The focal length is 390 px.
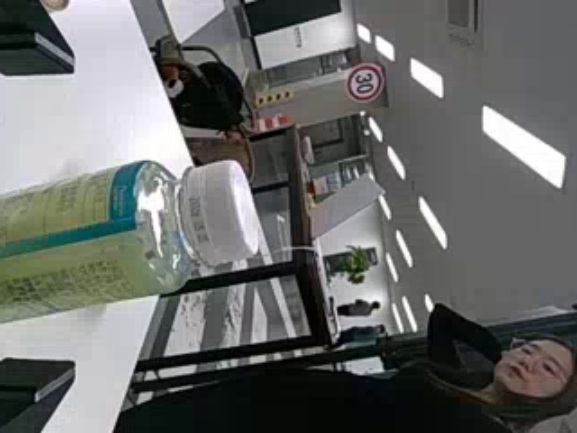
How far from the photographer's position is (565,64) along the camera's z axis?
269.4 cm

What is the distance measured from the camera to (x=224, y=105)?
69.42 inches

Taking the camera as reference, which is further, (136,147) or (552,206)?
(552,206)

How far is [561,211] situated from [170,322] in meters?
2.93

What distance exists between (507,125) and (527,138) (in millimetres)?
271

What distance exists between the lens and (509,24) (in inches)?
124.58

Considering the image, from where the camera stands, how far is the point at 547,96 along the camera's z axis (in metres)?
2.94

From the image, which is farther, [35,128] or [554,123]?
[554,123]

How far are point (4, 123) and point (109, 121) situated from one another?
158mm

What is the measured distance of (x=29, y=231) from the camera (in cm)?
15.0

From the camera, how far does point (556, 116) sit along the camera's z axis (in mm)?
2893

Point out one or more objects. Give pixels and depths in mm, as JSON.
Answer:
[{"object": "bottle", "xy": [54, 244], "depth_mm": 148}]

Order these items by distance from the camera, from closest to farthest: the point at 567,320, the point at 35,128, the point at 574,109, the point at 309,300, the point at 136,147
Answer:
the point at 35,128 → the point at 136,147 → the point at 309,300 → the point at 567,320 → the point at 574,109

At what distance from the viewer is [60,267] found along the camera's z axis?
5.89 inches

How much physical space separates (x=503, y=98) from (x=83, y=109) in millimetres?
3830

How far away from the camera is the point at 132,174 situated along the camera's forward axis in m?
0.15

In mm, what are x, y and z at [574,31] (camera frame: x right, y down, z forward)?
(1791, -1165, 2560)

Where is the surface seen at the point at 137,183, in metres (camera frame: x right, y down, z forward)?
(-0.059, -0.013, 0.151)
